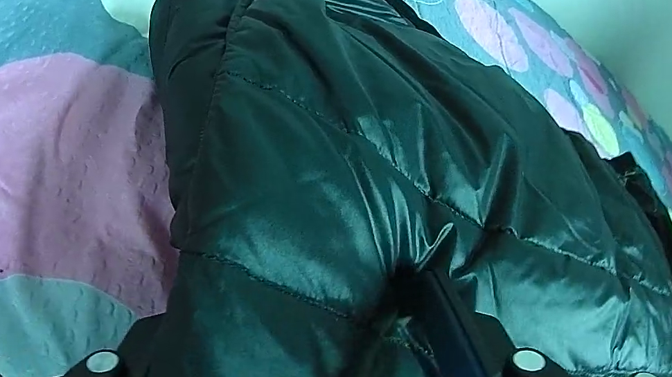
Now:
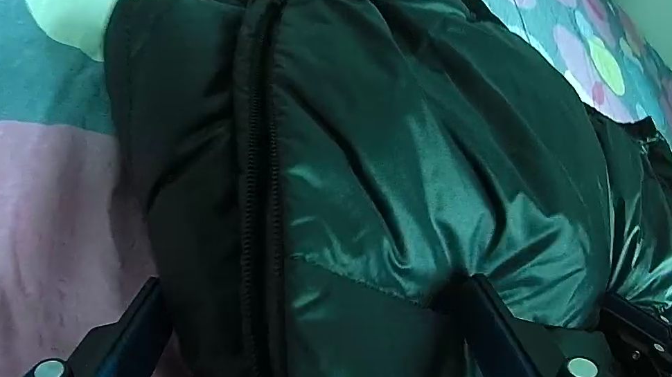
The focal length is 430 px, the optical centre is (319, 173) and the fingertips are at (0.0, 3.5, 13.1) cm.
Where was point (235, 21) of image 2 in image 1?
out of view
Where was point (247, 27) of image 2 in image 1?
[241, 2]
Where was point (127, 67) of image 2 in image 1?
[167, 21]
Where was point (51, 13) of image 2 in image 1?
[115, 3]
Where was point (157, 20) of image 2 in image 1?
out of view
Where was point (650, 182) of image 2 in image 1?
[624, 207]
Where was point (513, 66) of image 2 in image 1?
[450, 59]
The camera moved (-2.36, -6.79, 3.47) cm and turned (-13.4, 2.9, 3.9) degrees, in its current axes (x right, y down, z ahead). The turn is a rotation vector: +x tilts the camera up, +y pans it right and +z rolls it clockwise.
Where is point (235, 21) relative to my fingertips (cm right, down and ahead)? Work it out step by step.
Same point in image 1: out of view, so can't triangulate
Depth by eye ≈ 11.7 cm
Right of the camera ≈ -2.4 cm
Down from the camera ≈ -4.4 cm
Offset = (right, down, depth) - fingertips = (-2.4, -4.4, 11.7) - (0.0, 3.5, 13.1) = (-2.4, -7.9, -1.4) cm
Would the fingertips close on that exact spot? no
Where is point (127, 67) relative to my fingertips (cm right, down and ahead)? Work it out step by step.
Same point in image 1: (167, 21)
Lens distortion: significant, but it mostly cancels in the depth
Corrected for the turn = (167, 21) rotated by (13.4, -2.9, -3.9) degrees = (107, -96)
Parallax in y = -96 - 67 = -163 px
Pixels from centre = -96 - 173 = -269 px
Depth = (focal length · move down - pixels from centre · move ahead) / parallax = (430 · (-6.79) - (-269) · 3.47) / (-163) = (-2919.7 - (-933.43)) / (-163) = -1986.27 / (-163) = 12.2 cm
Right of the camera ≈ -6.0 cm
Down from the camera ≈ -3.3 cm
Offset = (right, down, depth) - fingertips = (-6.0, -3.3, 12.2) - (0.0, 3.5, 13.1) = (-6.0, -6.8, -0.9) cm
Would the fingertips close on that exact spot? no
